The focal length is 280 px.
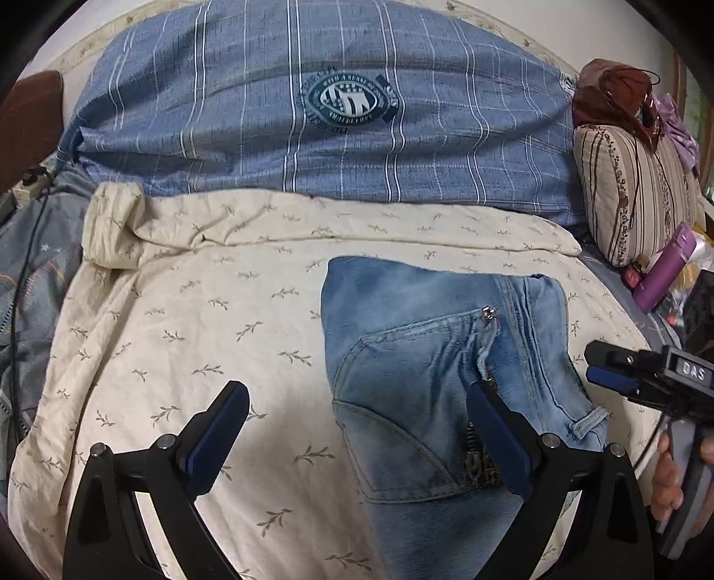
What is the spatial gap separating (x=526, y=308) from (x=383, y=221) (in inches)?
8.66

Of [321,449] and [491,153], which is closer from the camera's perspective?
[321,449]

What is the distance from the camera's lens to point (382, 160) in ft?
1.214

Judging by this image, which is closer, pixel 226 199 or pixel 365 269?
pixel 365 269

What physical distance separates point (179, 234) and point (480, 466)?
373mm

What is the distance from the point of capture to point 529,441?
6.5 centimetres

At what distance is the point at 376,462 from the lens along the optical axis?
12.2 cm

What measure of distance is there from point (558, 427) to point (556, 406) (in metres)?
0.021

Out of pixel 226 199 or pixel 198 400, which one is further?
pixel 226 199

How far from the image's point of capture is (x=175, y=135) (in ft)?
0.836

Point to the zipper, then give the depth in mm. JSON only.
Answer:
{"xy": [480, 464], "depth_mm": 110}

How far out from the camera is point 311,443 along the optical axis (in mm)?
160

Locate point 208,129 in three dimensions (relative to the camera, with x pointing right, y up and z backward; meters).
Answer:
(-0.197, 0.237, -0.270)

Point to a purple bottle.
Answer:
[665,272]

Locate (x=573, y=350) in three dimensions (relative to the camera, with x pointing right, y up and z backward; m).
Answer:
(0.240, -0.049, -0.230)

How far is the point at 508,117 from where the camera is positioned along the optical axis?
35.7 centimetres

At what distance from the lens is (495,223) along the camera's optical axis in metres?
0.386

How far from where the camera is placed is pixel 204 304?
235 millimetres

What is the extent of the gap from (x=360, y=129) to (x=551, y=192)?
0.420 meters

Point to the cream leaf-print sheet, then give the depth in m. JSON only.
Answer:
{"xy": [201, 312], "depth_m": 0.227}
